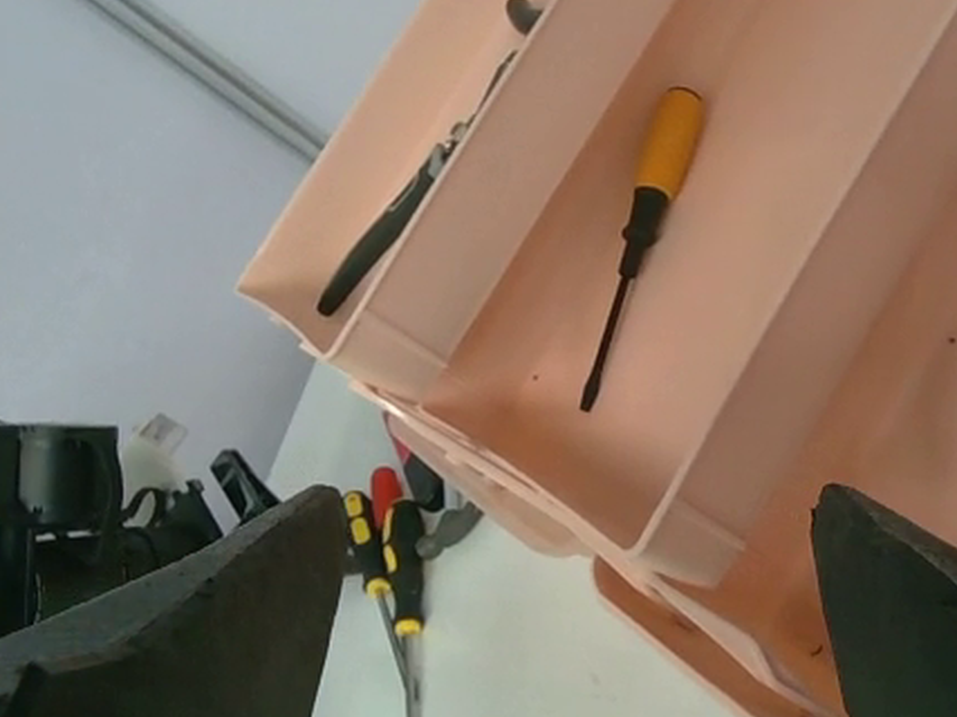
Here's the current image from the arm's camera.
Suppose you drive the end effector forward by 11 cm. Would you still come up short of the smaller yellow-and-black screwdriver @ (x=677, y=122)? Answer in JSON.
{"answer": true}
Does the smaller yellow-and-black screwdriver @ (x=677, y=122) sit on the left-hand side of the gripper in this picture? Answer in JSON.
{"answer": false}
